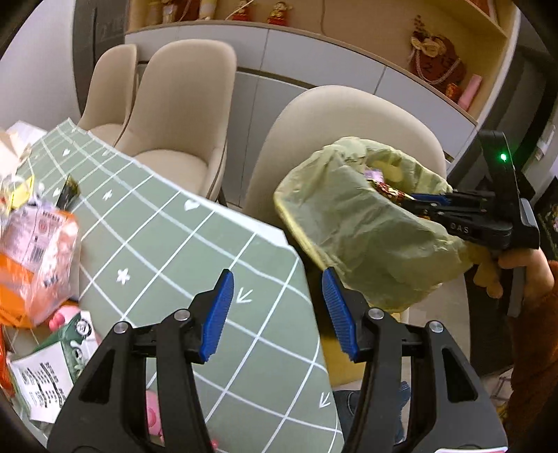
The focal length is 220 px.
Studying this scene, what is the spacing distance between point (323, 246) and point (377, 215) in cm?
6.4

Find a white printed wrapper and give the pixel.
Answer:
(45, 376)

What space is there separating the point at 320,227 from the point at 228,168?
0.93 meters

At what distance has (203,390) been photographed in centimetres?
10.9

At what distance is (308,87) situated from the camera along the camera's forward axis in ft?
2.16

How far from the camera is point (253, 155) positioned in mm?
946

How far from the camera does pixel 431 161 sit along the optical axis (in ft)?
1.02

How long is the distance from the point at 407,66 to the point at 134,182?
1089mm

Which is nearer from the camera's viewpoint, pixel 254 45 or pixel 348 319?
pixel 348 319

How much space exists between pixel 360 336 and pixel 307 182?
18.9 cm

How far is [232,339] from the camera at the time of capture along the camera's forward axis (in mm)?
139

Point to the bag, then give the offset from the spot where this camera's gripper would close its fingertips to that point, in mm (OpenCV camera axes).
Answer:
(359, 223), offset (73, -34, 48)

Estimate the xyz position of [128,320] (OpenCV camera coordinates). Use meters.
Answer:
(-0.116, 0.077, 0.124)

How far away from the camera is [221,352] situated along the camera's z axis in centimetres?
13.1

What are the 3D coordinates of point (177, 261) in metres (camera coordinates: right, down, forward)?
(-0.085, 0.033, 0.168)

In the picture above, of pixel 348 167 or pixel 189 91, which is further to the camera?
pixel 189 91

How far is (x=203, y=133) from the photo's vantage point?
0.69m

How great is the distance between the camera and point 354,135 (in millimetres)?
290

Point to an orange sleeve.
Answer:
[532, 343]

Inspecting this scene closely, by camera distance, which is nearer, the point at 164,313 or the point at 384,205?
the point at 164,313

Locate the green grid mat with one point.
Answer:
[174,244]
